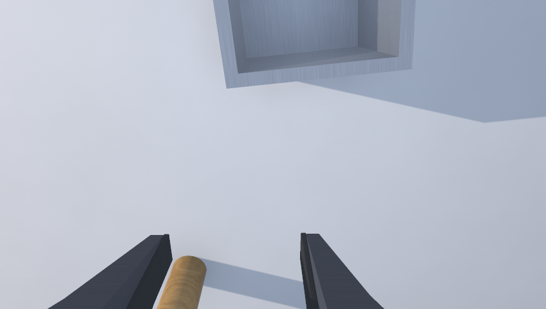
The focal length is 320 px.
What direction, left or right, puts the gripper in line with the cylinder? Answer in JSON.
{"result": "left"}
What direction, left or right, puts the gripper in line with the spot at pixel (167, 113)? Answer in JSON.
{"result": "left"}
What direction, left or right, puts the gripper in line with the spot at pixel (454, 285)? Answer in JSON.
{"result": "right"}
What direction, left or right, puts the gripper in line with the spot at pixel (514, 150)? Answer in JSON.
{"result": "right"}
